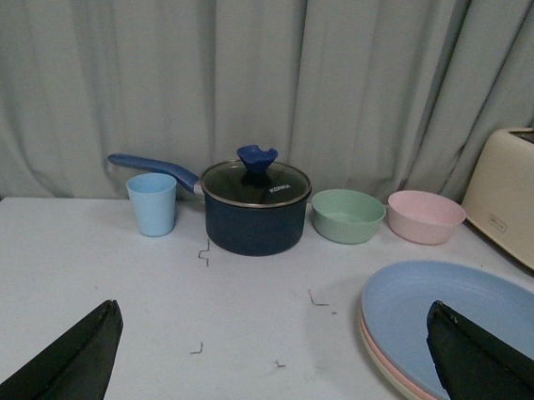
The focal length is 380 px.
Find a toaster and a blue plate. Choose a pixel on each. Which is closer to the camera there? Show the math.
Toaster: pixel (499, 196), depth ≈ 58.1 cm
Blue plate: pixel (400, 292), depth ≈ 47.3 cm
Depths: 47.3 < 58.1
Answer: blue plate
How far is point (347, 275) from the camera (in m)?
0.532
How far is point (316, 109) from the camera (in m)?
0.587
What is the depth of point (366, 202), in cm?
64.1
